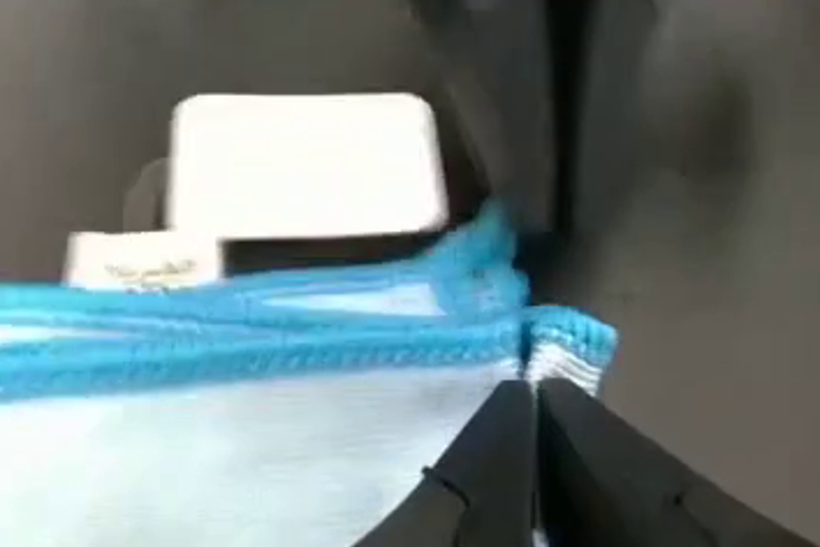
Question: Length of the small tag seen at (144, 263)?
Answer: 2.8 cm

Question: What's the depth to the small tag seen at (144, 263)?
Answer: 13.8 cm

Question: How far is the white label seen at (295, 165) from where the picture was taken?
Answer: 15.4 cm

